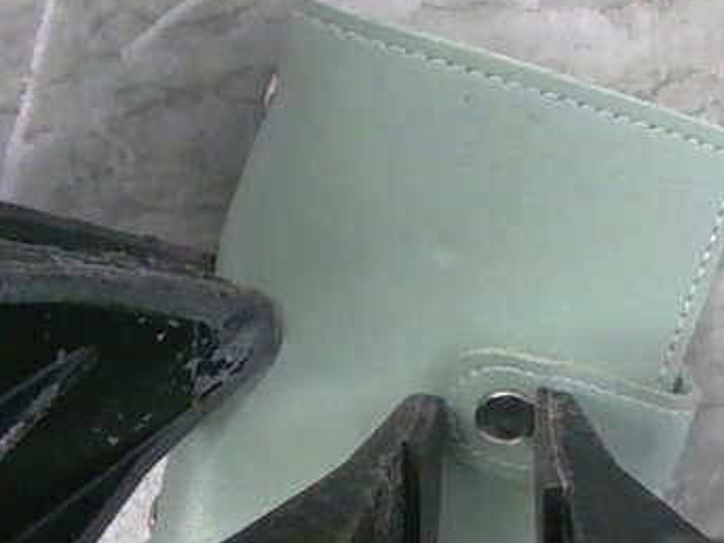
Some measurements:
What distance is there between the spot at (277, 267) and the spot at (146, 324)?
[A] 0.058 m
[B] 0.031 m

[B]

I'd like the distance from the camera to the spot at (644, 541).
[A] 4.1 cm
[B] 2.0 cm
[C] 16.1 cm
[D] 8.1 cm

[D]

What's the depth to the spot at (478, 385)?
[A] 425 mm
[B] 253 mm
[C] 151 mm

[C]

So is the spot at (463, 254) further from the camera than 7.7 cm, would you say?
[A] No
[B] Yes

[B]

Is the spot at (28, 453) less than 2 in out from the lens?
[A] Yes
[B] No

[B]

